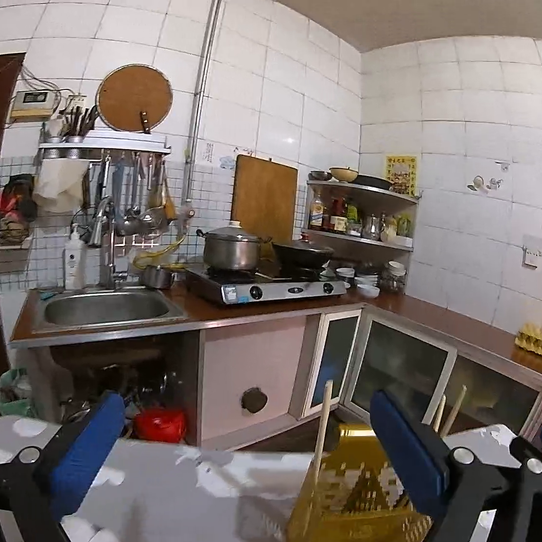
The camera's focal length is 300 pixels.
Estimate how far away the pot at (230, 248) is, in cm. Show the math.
Physical size ≈ 23.2 cm
Edges: (204, 247), (260, 245)
Apparent size = √((260 − 204)² + (247 − 245)²) = 56 px
Depth = focal length × physical size ÷ apparent size = 300 × 23.2 ÷ 56 = 124.3 cm
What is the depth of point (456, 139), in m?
1.323
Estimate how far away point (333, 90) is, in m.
1.687
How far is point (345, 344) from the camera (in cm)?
150.6
